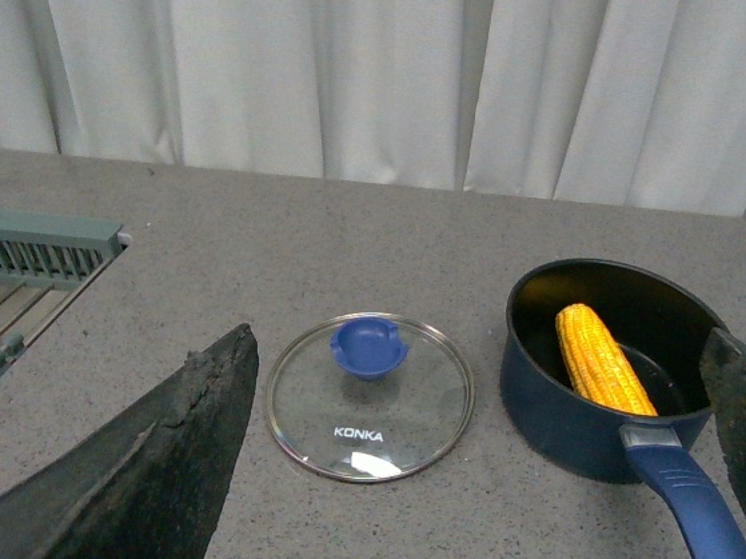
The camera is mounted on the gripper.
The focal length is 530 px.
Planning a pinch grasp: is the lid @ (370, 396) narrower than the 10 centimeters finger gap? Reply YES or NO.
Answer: NO.
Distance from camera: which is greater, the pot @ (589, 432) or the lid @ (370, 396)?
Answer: The lid.
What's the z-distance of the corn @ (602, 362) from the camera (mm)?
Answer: 398 millimeters.
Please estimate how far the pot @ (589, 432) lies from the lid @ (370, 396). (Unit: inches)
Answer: 6.8 inches.
